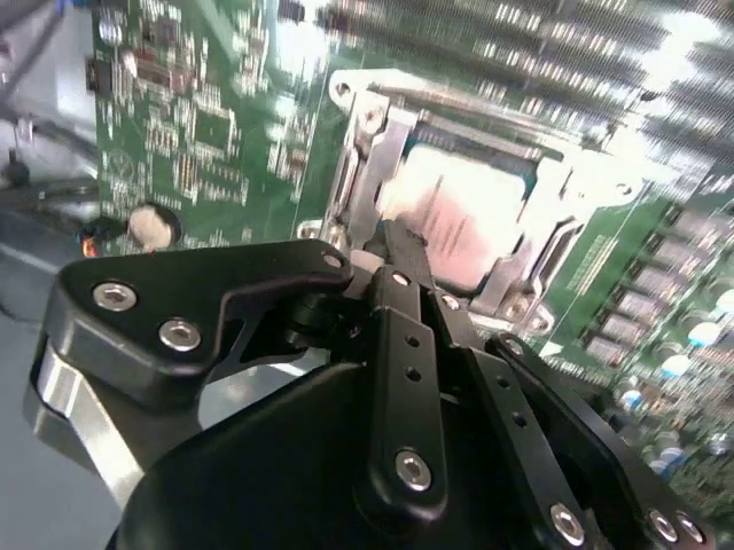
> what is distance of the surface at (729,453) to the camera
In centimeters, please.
17.7 centimeters
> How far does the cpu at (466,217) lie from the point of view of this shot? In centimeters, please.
15.2 centimeters
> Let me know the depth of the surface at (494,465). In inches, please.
3.0 inches
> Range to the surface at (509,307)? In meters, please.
0.166 meters
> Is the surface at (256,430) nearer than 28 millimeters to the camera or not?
No
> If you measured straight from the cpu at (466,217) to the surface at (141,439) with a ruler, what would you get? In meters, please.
0.118 meters
